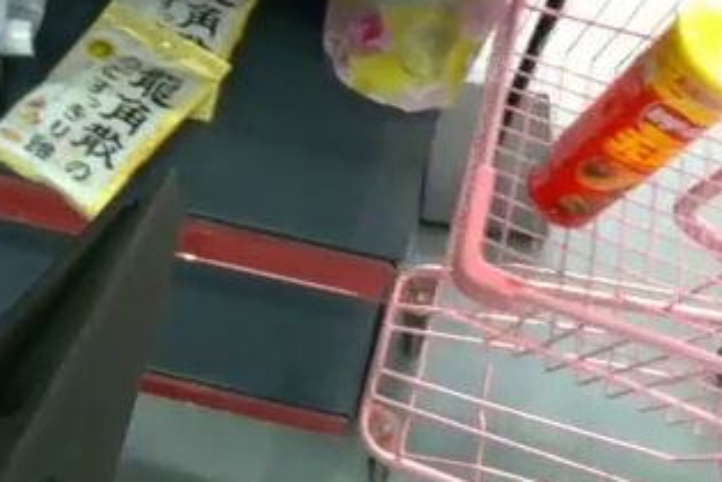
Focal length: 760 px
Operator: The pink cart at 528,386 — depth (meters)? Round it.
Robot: 1.19 m from the camera.
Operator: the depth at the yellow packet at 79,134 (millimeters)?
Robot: I'd say 642 mm.
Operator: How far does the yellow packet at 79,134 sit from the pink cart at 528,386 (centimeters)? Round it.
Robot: About 79 cm.
